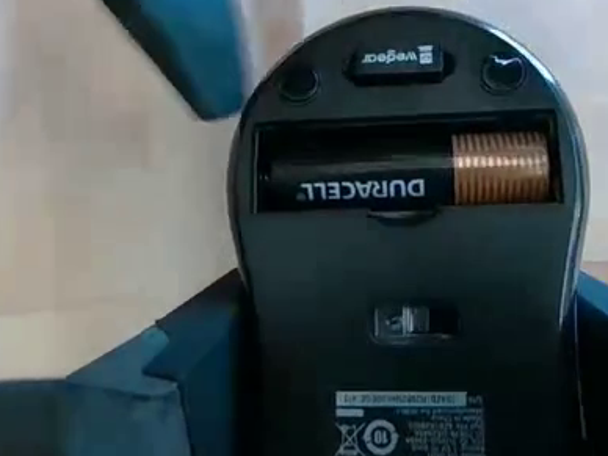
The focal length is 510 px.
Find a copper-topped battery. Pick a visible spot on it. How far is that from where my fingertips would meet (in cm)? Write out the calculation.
Where the fingertips would meet: at (416, 286), depth ≈ 10.9 cm
Copper-topped battery: at (500, 159), depth ≈ 8.7 cm
Forward = object depth − fingertip depth = 8.7 − 10.9 = -2.2 cm
Right of the fingertips ≈ 1.2 cm
Down from the fingertips ≈ -2.6 cm
Distance = √(forward² + right² + down²) = √((-2.2)² + 1.2² + (-2.6)²) = 3.6 cm
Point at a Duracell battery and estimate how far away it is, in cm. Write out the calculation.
Location: (386, 170)
Opposite edges: (260, 171), (548, 168)
Span in pixels = √((548 − 260)² + (171 − 168)²) = 288 px
True span ≈ 5.0 cm
Depth = focal length × true span / span in pixels = 510 × 5.0 / 288 = 8.9 cm
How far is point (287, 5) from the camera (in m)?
0.14
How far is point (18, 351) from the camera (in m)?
0.12
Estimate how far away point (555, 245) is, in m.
0.08
